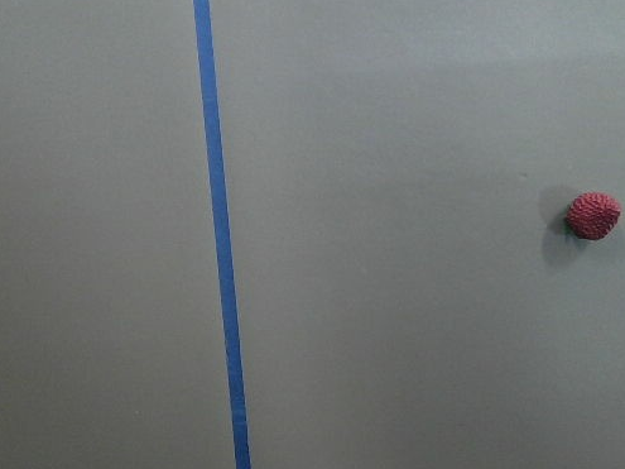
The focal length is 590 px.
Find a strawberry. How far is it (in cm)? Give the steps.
Pixel: (592, 215)
Opposite edges: (581, 237), (603, 193)
Span in the image = sqrt((603 - 581)**2 + (237 - 193)**2) = 49 px
True span ~ 3.1 cm
Depth = focal length * true span / span in the image = 590 * 3.1 / 49 = 37.3 cm
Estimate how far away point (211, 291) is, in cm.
38.3
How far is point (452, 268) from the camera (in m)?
0.392
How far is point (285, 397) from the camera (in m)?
0.389
